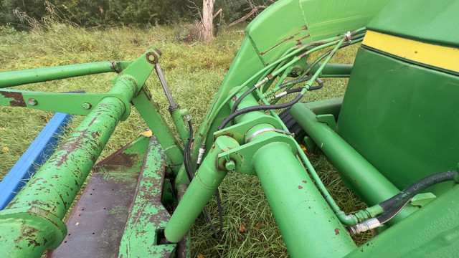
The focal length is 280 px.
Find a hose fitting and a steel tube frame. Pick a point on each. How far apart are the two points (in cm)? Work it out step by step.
Hose fitting: pixel (363, 226), depth ≈ 64.5 cm
Steel tube frame: pixel (346, 158), depth ≈ 113.1 cm
Gap across the image ≈ 19.6 cm
Depth gap = 113.1 - 64.5 = 48.6 cm
Straight-line distance = √(gap across the image² + depth gap²) = √(19.6² + 48.6²) = 52.4 cm
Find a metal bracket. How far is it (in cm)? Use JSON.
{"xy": [245, 127], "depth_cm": 86.6}
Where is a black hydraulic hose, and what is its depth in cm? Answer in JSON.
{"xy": [191, 175], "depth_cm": 123.4}
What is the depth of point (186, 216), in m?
0.90
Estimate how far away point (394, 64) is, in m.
0.98
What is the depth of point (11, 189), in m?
1.63
